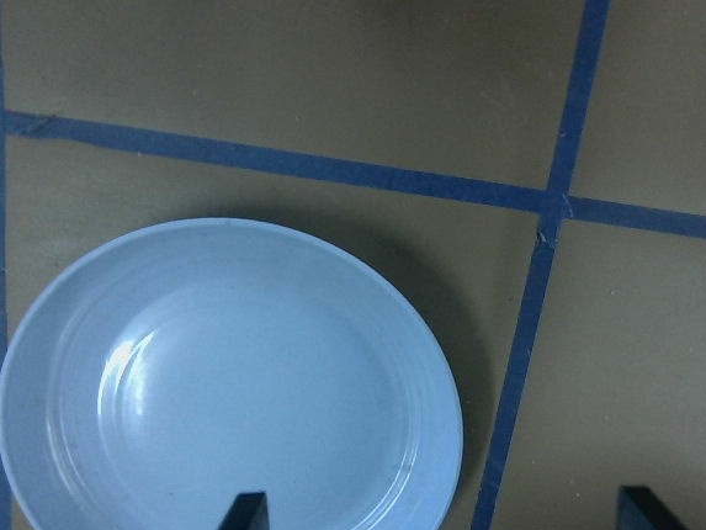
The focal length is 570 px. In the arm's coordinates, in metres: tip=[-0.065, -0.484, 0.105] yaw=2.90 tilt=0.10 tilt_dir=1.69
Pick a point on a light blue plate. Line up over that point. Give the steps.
Light blue plate: pixel (210, 360)
Going straight down, the gripper lands at: (415, 380)
Gap right in the image ~ -0.093 m
Gap up in the image ~ 0.009 m
Image right, in the arm's axes = (cos(yaw), sin(yaw)) = (cos(2.90), sin(2.90)) = (-0.971, 0.239)
Image up, in the arm's axes = (-sin(yaw), cos(yaw)) = (-0.239, -0.971)
Move = gap right * image right + gap up * image up = -0.093 * (-0.971, 0.239) + 0.009 * (-0.239, -0.971) = (0.088, -0.031) m
Goal = tip + move = (-0.065, -0.484) + (0.088, -0.031) = (0.023, -0.515) m
Length of the move = sqrt(0.088**2 + (-0.031)**2) = 0.093 m
Lined up already (within 0.02 m)? 0.093 >= 0.02, so no
